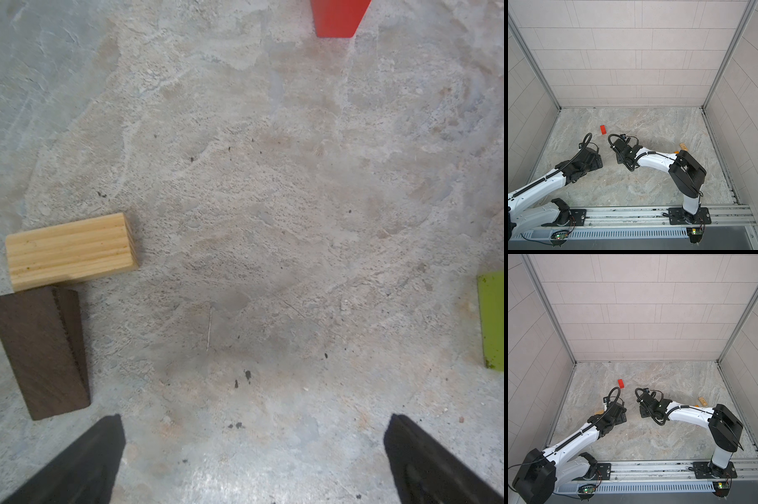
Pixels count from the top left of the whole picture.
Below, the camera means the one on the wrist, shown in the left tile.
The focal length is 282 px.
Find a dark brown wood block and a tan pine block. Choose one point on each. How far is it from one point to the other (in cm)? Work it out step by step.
Dark brown wood block: pixel (40, 353), depth: about 14.2 cm
Tan pine block: pixel (70, 251), depth: about 15.1 cm
Gap across the image: about 4.9 cm
Depth gap = 15.1 - 14.2 = 0.9 cm
Distance = sqrt(gap across the image^2 + depth gap^2) = sqrt(4.9^2 + 0.9^2) = 5.0 cm
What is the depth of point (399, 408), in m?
0.179
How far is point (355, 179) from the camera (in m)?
0.198
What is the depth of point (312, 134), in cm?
19.8
